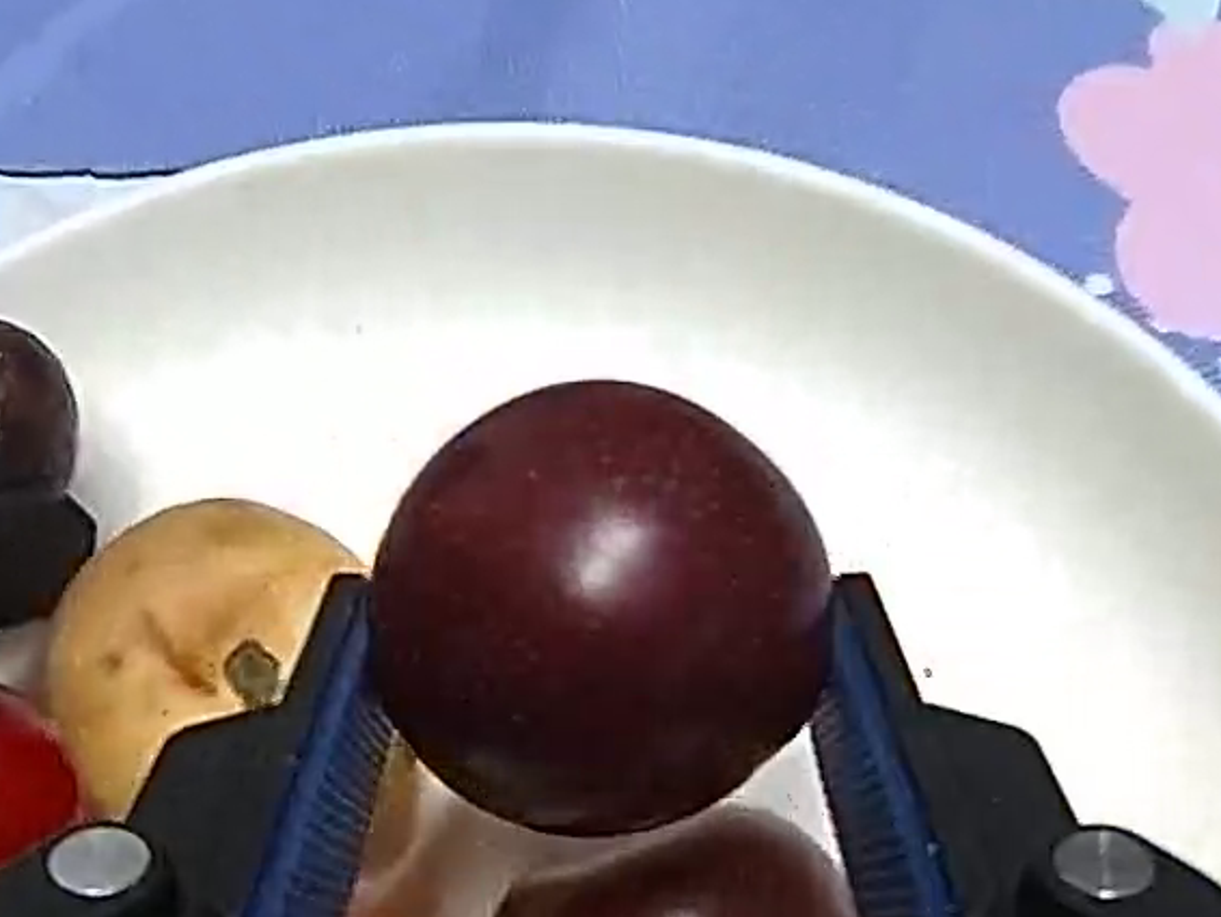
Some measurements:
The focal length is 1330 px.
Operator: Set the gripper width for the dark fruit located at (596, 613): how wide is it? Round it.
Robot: 4 cm.
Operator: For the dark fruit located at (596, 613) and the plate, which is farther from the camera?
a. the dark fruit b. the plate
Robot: b
